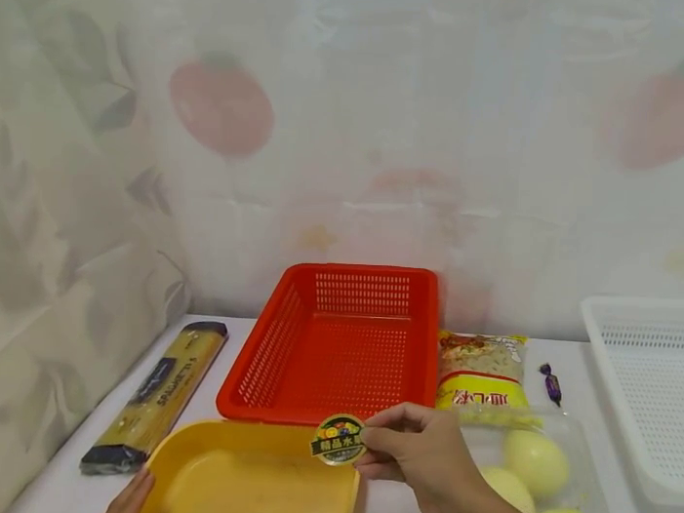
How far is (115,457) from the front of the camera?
644mm

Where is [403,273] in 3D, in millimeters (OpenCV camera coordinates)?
(112, 33, 823)

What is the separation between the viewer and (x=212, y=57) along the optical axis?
2.145 feet

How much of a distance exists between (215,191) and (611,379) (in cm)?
68.1

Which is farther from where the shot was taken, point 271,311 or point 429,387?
point 271,311

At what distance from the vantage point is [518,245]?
71.5 cm

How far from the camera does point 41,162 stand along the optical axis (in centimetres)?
60.8

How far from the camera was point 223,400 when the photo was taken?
23.60 inches

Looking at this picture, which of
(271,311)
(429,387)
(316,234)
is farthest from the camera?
(316,234)

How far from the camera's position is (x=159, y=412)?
70.2 cm

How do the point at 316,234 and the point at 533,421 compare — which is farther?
the point at 316,234

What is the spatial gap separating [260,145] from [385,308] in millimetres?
388

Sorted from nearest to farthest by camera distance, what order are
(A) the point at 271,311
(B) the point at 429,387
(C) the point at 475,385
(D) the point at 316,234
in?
1. (B) the point at 429,387
2. (C) the point at 475,385
3. (A) the point at 271,311
4. (D) the point at 316,234

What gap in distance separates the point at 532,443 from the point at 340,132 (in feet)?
1.782

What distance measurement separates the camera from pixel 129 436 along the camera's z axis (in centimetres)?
66.8

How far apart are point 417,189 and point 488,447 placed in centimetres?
43.6

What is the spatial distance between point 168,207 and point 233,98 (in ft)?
0.775

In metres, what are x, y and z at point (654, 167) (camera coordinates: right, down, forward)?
(0.441, -0.139, 0.585)

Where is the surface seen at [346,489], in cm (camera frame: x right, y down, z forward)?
(0.7, 32.3, 59.1)

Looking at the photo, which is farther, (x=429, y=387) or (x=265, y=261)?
(x=265, y=261)

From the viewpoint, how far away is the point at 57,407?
2.262 ft

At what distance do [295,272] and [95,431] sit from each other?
0.374m

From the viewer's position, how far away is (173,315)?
2.969ft
